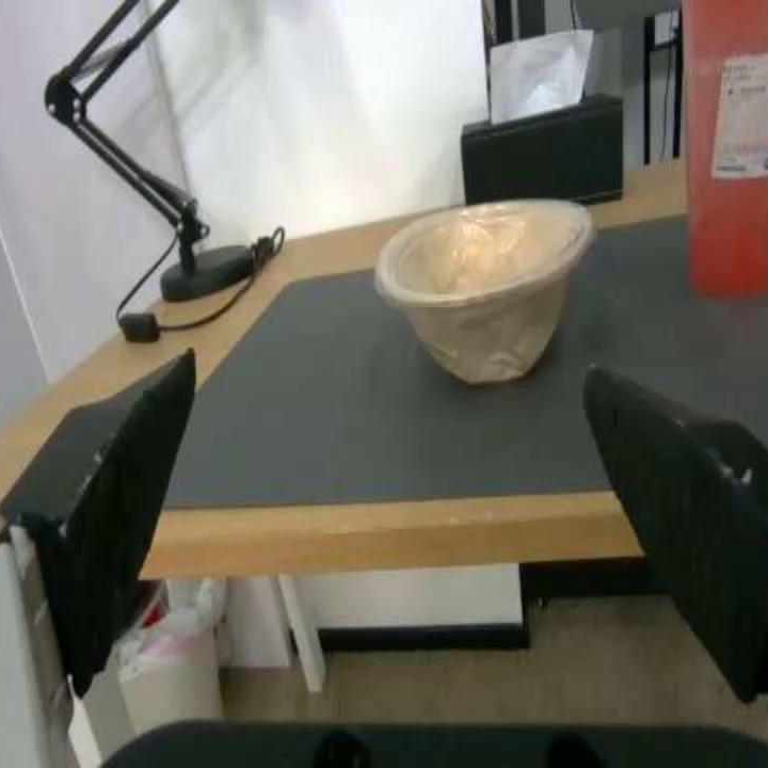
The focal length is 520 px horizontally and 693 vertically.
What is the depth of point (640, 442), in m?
0.106
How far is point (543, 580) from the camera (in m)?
1.249
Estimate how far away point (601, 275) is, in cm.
47.4
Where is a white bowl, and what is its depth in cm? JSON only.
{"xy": [509, 302], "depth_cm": 29.9}
